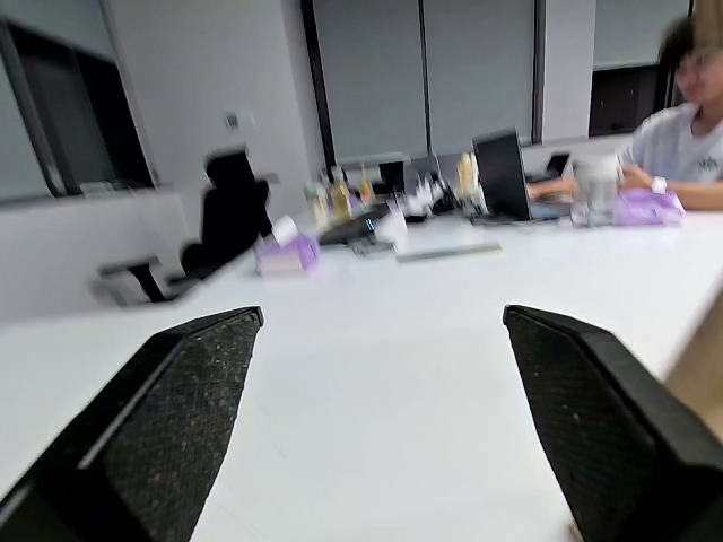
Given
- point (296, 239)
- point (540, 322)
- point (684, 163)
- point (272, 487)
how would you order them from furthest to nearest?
point (684, 163) > point (296, 239) > point (272, 487) > point (540, 322)

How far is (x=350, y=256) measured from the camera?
2.265 feet

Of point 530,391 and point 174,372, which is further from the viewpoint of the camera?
point 530,391

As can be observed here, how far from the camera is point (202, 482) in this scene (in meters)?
0.070

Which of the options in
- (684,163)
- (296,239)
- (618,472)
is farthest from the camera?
(684,163)

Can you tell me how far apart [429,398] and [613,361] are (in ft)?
0.713

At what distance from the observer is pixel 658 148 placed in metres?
0.940

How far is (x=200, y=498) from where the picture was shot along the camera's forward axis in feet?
0.224

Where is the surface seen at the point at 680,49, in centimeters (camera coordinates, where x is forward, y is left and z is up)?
(79.8, -74.2, 58.5)

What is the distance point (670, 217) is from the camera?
683mm

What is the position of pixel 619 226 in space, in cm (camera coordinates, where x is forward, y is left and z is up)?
(72.2, -52.2, 14.0)

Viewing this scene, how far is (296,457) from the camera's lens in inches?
8.76

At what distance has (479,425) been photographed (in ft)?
0.776

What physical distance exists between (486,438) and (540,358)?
171mm

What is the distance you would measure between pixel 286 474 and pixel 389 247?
1.828 feet

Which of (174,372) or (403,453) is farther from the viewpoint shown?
(403,453)

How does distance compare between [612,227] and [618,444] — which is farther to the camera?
[612,227]

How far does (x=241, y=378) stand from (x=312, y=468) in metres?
0.154

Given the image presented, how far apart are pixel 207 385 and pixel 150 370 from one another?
0.014m

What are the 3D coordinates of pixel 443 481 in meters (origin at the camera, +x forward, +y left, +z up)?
(0.199, -0.042, -0.109)

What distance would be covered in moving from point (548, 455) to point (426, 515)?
0.130 metres

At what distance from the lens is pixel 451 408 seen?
0.837 ft

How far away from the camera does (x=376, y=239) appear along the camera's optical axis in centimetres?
79.1
